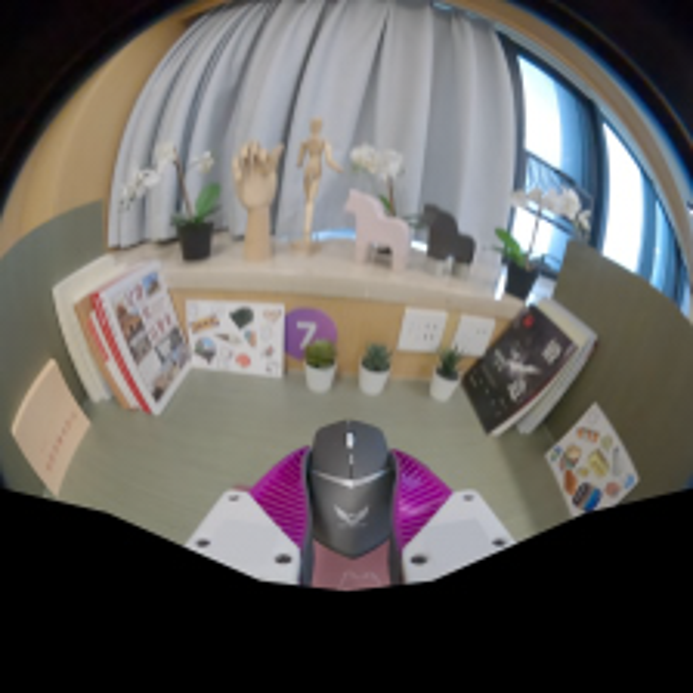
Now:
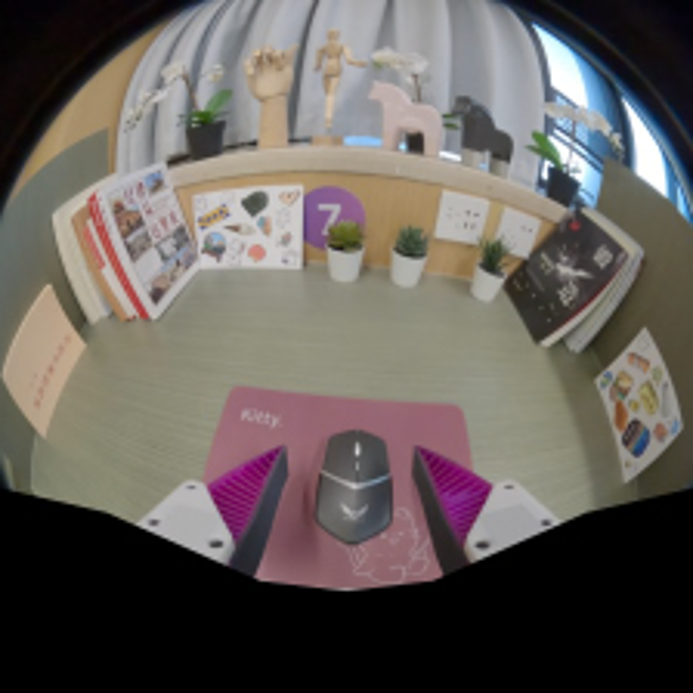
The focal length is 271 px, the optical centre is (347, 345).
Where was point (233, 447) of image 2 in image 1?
hidden
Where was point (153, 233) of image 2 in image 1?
[152, 336]
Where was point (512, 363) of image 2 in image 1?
[462, 456]
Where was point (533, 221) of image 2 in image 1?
[488, 322]
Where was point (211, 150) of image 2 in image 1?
[201, 252]
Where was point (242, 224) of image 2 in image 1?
[230, 334]
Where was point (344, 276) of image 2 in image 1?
[319, 386]
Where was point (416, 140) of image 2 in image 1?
[385, 250]
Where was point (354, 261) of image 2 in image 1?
[327, 376]
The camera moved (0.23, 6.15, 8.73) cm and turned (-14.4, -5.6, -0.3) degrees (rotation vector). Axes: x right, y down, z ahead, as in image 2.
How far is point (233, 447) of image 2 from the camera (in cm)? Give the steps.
Same point in image 1: hidden, so can't triangulate
Depth by eye ≈ 23.8 cm
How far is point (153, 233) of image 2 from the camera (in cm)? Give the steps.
Same point in image 1: (152, 336)
Lens distortion: too large to triangulate
Depth by eye ≈ 32.7 cm
